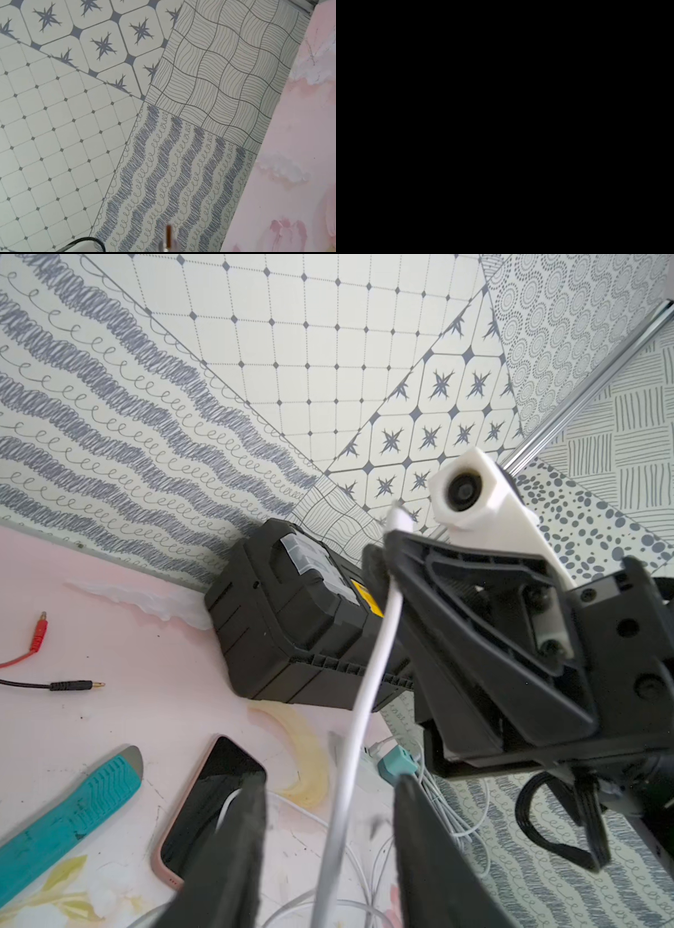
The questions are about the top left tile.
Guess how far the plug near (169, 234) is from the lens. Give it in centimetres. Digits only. 8.1
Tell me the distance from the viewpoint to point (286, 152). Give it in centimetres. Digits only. 51.0
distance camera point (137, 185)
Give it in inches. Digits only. 23.3
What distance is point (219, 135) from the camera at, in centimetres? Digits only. 62.5
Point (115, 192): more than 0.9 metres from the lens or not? no
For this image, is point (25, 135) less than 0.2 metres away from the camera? no
